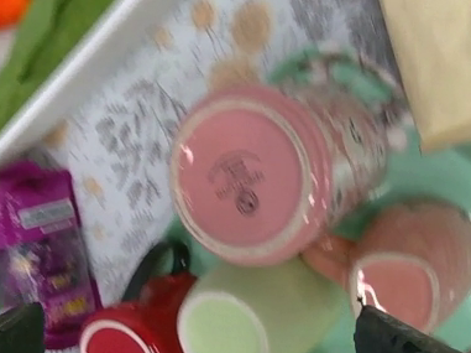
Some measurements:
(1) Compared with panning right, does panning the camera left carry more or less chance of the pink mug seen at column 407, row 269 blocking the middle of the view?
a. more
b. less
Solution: b
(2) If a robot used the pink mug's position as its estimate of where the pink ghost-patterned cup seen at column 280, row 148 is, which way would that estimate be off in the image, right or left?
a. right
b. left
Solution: a
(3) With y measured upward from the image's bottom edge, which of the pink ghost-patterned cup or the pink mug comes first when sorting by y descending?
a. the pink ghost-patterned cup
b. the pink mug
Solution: a
